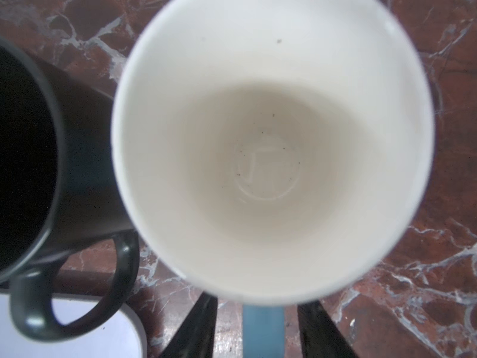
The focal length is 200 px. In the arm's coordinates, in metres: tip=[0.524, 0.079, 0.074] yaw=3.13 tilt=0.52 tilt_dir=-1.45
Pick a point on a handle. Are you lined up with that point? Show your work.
Handle: pixel (263, 331)
Going straight down, the gripper lands at: (252, 295)
Offset right in the picture: about 0.005 m
Offset up in the picture: about 0.003 m
Picture right, in the arm's axes = (cos(yaw), sin(yaw)) = (cos(3.13), sin(3.13)) = (-1.000, 0.012)
Picture up, in the arm's axes = (-sin(yaw), cos(yaw)) = (-0.012, -1.000)
Move = offset right * picture right + offset up * picture up = 0.005 * (-1.000, 0.012) + 0.003 * (-0.012, -1.000) = (-0.005, -0.003) m
Target = tip + move = (0.524, 0.079) + (-0.005, -0.003) = (0.519, 0.076) m
Distance to move = sqrt((-0.005)^2 + (-0.003)^2) = 0.006 m
Lined up (within 0.02 m)? 0.006 < 0.02, so yes
